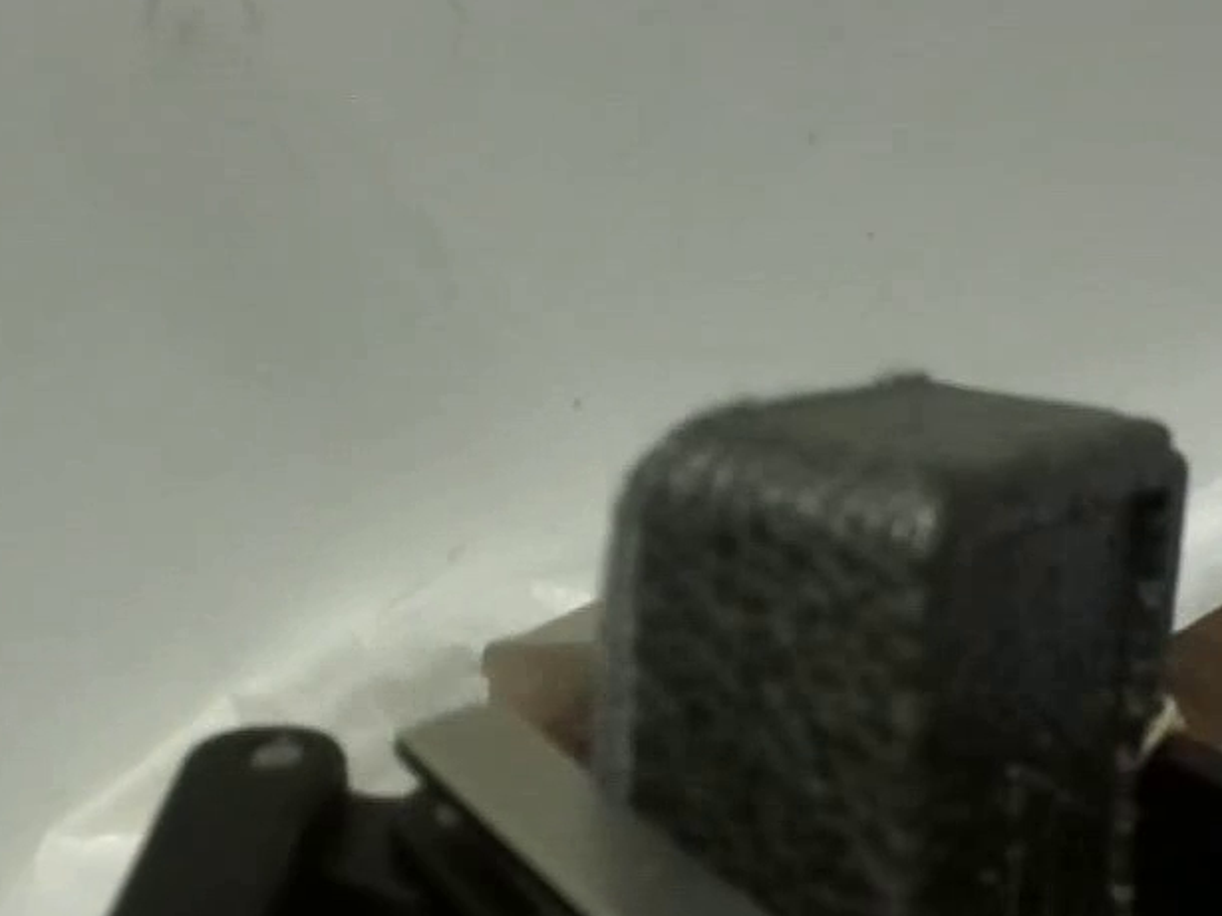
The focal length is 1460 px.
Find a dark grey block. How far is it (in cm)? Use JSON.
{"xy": [893, 559], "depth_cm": 10.3}
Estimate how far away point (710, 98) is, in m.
0.231
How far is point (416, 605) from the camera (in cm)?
24.2
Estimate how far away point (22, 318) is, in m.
0.216
